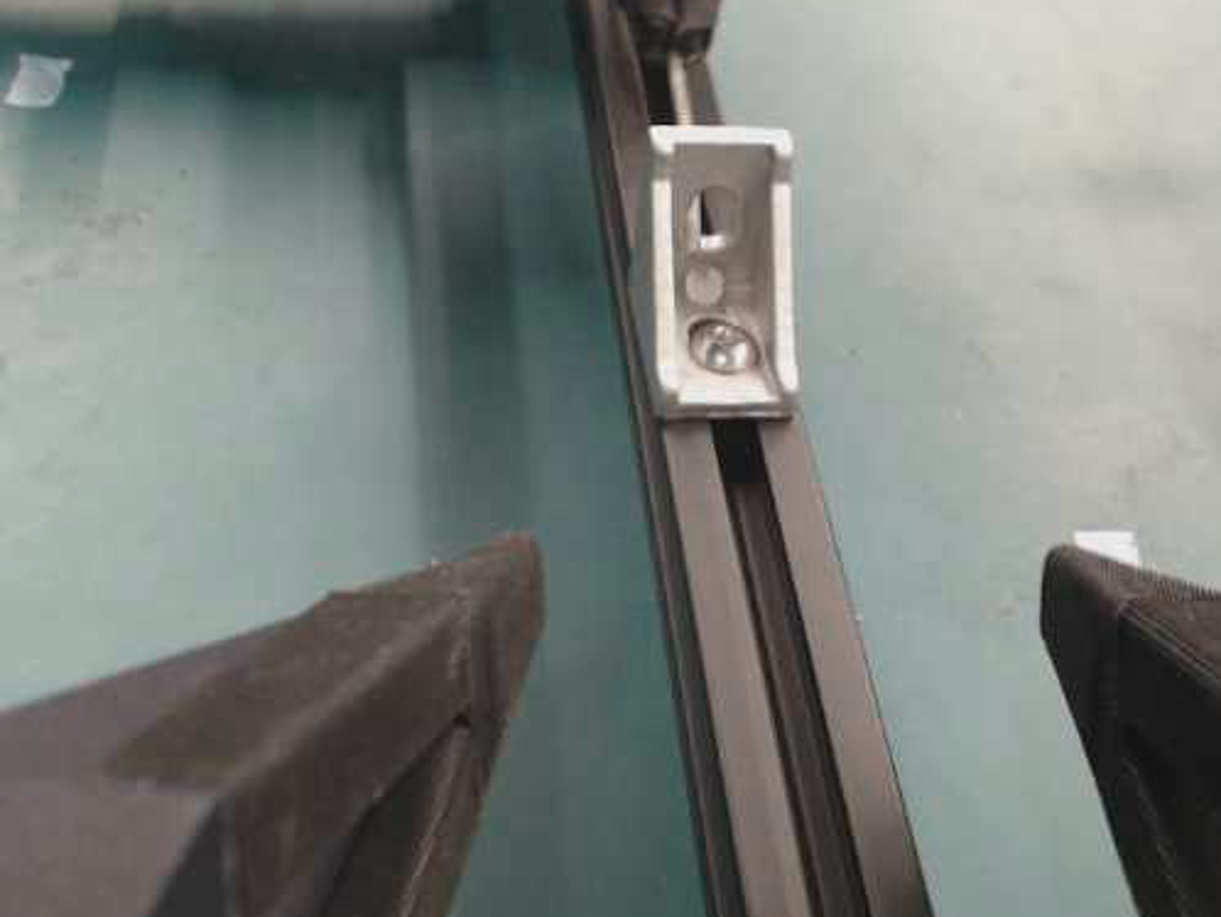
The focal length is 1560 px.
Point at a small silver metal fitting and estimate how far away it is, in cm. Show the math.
Pixel: (712, 263)
Edges: (709, 129), (718, 416)
Span in pixels = √((718 - 709)² + (416 - 129)²) = 287 px
Real span ≈ 3.7 cm
Depth = focal length · real span / span in pixels = 1560 · 3.7 / 287 = 20.1 cm
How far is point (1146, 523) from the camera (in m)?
0.263
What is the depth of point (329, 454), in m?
0.239
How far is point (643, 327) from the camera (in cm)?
20.8
